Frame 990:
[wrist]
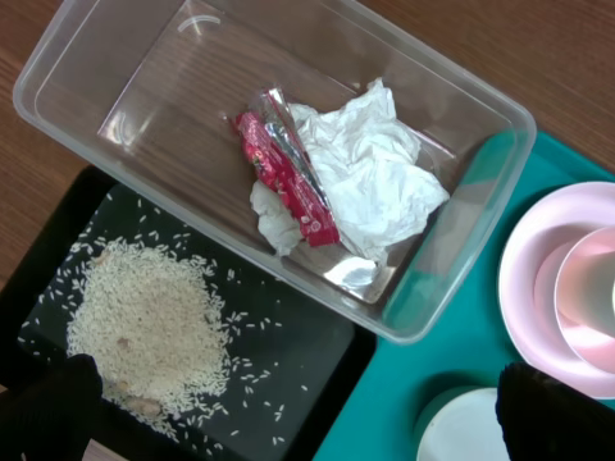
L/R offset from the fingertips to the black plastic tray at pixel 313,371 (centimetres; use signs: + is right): 1.0
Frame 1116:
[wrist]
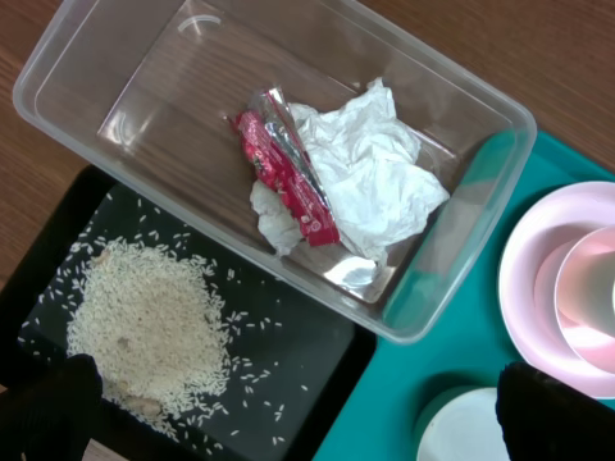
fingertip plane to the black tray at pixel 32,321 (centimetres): 20.9
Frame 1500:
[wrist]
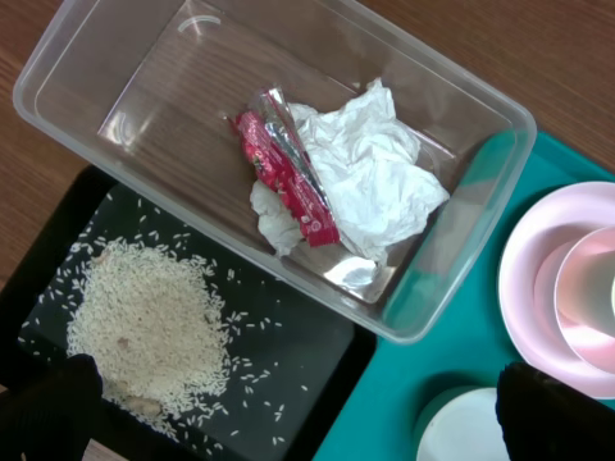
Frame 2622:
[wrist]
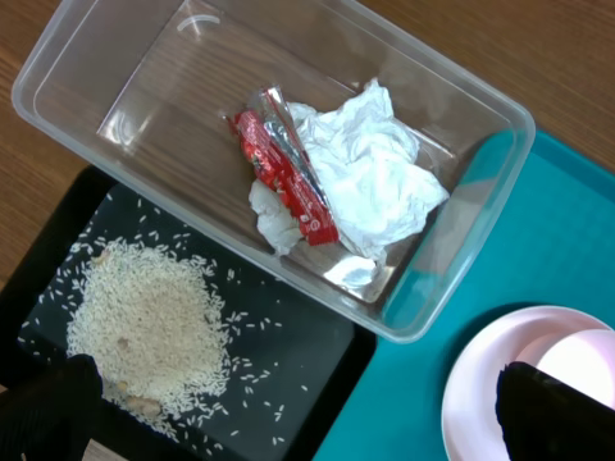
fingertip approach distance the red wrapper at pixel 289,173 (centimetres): 23.9
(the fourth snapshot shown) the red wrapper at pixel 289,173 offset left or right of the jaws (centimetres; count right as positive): -1.0
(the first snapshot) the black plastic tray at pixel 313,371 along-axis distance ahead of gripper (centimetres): 20.1
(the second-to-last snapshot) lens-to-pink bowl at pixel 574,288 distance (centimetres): 32.1
